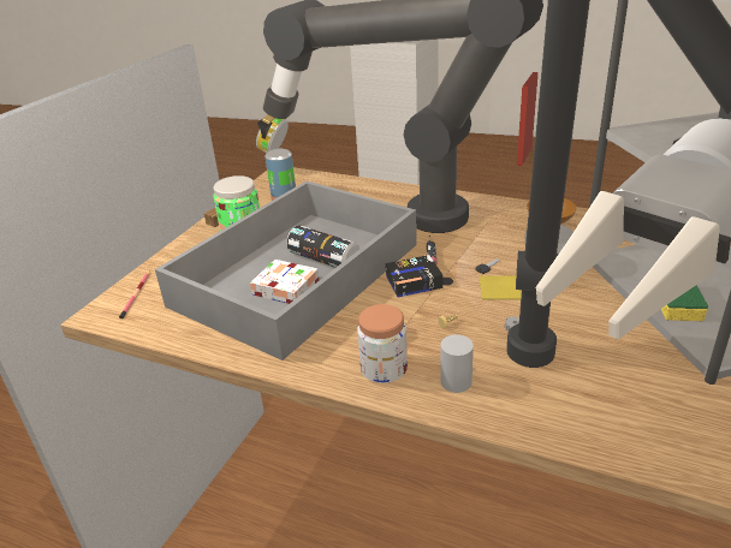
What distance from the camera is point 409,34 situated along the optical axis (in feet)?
3.504

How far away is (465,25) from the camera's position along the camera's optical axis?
1.008 metres

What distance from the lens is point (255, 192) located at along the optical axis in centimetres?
122.7

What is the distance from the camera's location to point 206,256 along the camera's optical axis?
1.105m

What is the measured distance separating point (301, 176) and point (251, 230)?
34.7cm

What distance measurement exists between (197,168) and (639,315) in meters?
1.350

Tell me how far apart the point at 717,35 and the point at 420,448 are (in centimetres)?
162.8

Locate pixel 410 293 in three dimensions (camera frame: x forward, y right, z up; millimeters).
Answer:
(1058, 75, -33)

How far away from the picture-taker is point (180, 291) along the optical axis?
1.017 metres

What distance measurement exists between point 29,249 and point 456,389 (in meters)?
0.833

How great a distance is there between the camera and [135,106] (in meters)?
1.352

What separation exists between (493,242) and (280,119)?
530mm

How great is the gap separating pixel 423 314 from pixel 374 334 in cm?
19.4

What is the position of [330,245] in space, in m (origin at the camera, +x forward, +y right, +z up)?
(1.110, -0.062, 0.050)

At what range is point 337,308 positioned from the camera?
3.364 ft

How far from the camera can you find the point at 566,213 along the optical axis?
124.3cm

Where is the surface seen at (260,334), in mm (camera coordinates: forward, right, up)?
(943, -154, -89)

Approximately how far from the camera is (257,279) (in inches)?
42.26
